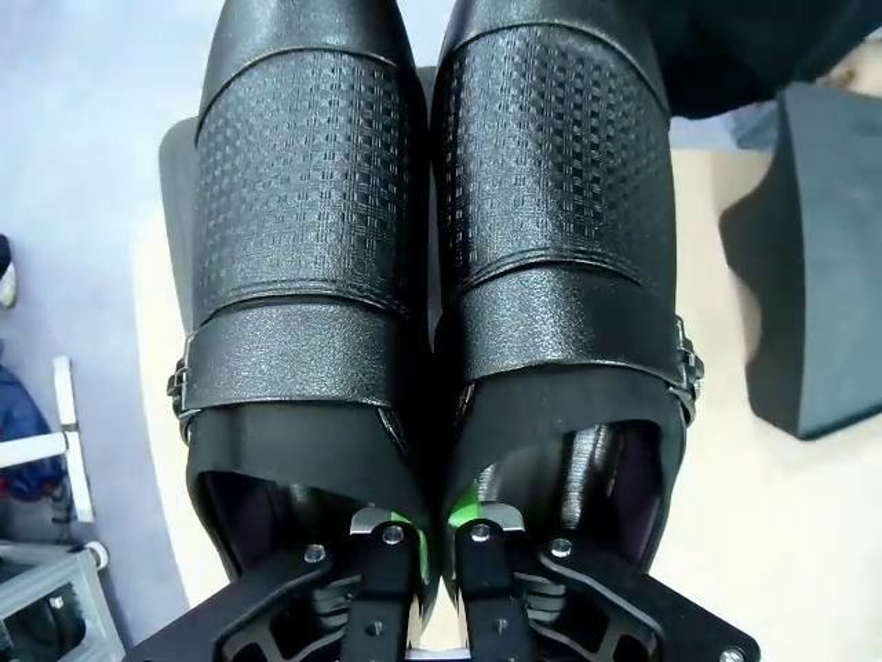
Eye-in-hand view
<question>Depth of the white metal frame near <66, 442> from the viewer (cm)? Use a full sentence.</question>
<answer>Measured from the camera, the white metal frame near <66, 442> is 116.6 cm away.</answer>
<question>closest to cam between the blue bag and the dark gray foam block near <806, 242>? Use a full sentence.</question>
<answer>In the depth comparison of the blue bag and the dark gray foam block near <806, 242>, the closer one is the dark gray foam block.</answer>
